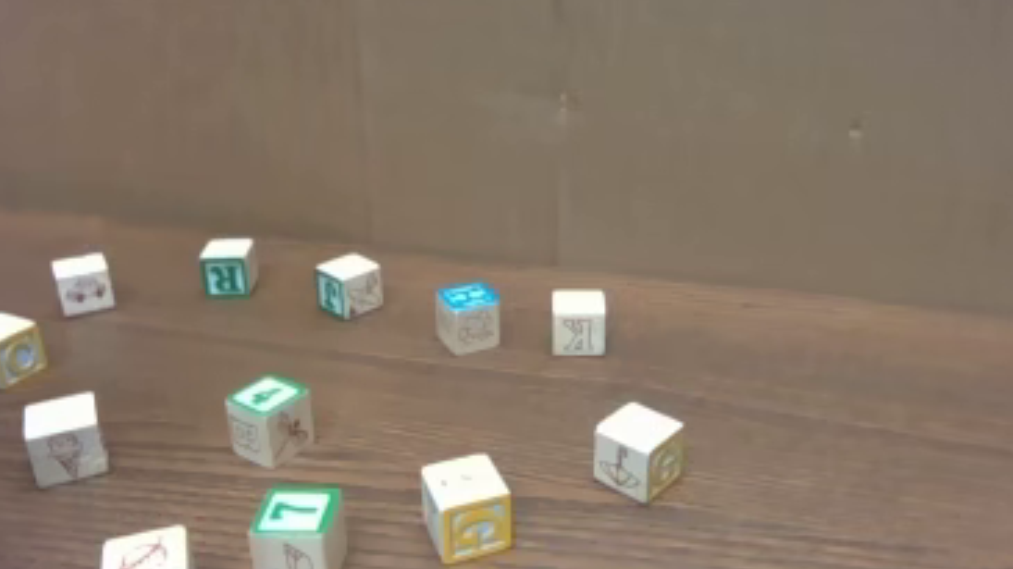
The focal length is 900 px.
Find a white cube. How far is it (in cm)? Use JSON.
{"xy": [636, 464], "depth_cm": 40.1}
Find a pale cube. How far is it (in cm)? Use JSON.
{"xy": [298, 525], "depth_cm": 34.4}
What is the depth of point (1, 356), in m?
0.489
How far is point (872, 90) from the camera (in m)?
0.548
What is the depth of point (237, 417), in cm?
42.9
